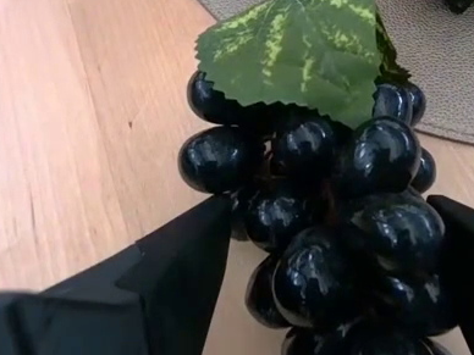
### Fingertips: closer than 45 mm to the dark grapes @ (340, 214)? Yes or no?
yes

